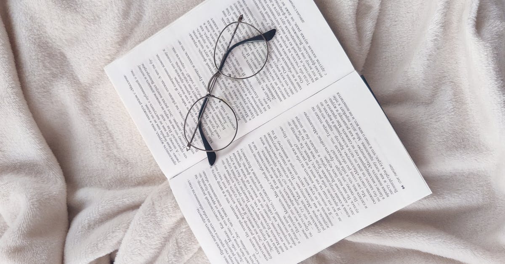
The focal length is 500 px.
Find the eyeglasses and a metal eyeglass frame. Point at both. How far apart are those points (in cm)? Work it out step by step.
Eyeglasses: pixel (231, 68), depth: about 48.1 cm
Metal eyeglass frame: pixel (213, 82), depth: about 47.9 cm
Difference in the image plane: about 2.2 cm
Depth difference = 48.1 - 47.9 = 0.2 cm
Total distance = sqrt(difference in the image plane^2 + depth difference^2) = sqrt(2.2^2 + 0.2^2) = 2.2 cm
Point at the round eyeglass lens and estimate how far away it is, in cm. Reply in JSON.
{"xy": [240, 51], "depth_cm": 48.0}
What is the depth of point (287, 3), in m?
0.475
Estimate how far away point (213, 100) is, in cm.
48.0
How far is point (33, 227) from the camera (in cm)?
48.9
